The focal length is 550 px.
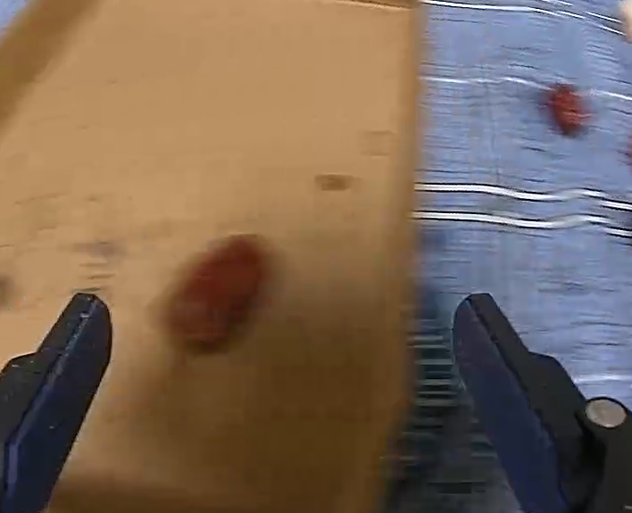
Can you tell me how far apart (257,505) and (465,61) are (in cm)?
23.3

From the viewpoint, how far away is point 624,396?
0.589 feet

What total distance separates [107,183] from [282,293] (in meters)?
0.092

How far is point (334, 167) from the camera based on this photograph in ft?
0.755

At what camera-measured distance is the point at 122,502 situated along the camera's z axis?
16.1 centimetres

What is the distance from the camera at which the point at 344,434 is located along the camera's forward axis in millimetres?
176

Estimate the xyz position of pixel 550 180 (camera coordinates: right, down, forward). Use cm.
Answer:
(10.6, -3.1, 23.0)

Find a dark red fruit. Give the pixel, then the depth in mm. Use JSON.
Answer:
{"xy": [217, 291], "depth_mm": 175}

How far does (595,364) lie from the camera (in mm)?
186

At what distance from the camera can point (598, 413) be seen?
77 millimetres

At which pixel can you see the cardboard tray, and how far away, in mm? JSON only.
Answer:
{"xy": [144, 17], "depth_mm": 286}

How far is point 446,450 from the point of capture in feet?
0.570

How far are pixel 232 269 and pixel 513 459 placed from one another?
0.380 ft

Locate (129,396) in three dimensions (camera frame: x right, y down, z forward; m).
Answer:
(-0.063, 0.051, 0.179)

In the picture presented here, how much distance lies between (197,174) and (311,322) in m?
0.082

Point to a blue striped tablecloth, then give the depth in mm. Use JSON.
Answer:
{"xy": [510, 53], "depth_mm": 272}

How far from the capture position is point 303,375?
7.32 inches

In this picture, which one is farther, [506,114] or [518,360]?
[506,114]

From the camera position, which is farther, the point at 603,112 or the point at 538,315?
the point at 603,112
